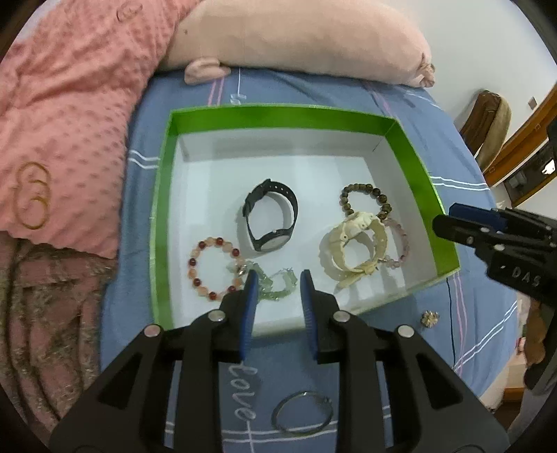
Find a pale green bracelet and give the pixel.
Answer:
(277,284)

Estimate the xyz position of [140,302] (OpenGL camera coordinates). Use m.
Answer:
(-0.139, -0.081, -0.173)

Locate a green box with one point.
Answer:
(164,195)

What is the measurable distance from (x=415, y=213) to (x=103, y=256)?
36.0 centimetres

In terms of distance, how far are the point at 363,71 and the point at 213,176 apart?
1.273ft

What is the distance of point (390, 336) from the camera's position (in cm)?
6.7

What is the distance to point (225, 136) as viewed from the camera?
0.225 m

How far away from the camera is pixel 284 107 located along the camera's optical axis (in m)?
0.204

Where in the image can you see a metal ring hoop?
(301, 413)

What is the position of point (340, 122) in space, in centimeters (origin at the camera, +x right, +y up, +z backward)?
(7.6, 12.1, -23.2)

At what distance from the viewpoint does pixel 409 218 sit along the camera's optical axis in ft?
0.778

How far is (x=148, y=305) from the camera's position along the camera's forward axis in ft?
0.570

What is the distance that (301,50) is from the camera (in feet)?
0.970

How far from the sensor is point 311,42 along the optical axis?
280mm

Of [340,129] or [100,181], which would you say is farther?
[340,129]

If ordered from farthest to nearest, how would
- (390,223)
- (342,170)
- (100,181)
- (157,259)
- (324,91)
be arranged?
(324,91), (342,170), (390,223), (100,181), (157,259)

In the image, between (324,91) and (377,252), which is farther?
(324,91)

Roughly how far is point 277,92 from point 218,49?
0.467 feet

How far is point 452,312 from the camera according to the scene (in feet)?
0.709

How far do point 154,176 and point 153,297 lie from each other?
16.9 centimetres
